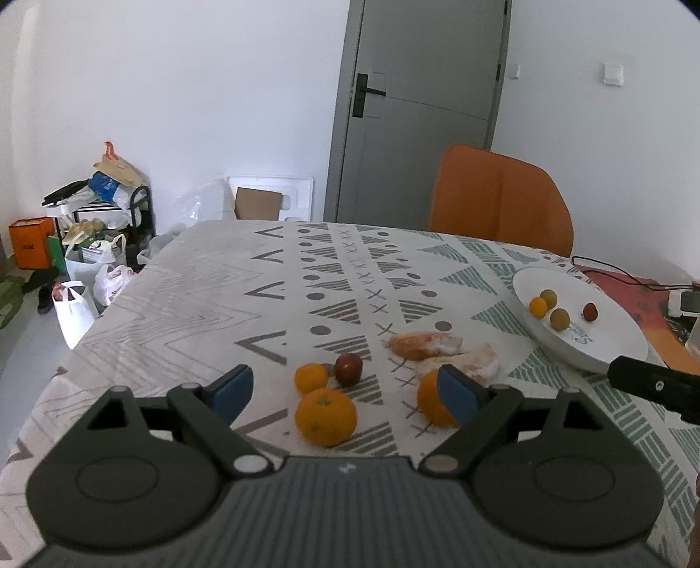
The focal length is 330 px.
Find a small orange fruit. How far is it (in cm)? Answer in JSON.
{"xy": [324, 417], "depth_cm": 18.9}
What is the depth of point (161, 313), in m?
0.28
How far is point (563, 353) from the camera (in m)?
0.28
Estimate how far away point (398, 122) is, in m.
1.52
